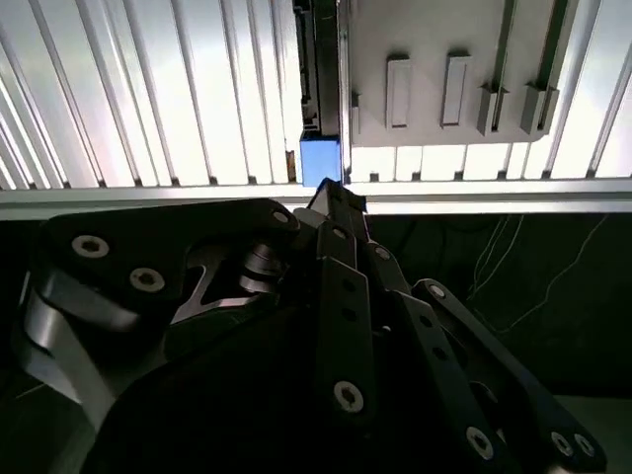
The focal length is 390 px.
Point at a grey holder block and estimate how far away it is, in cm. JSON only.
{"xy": [540, 101], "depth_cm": 29.7}
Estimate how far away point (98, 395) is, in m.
0.066
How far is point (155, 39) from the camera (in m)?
0.323
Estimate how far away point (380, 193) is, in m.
0.385
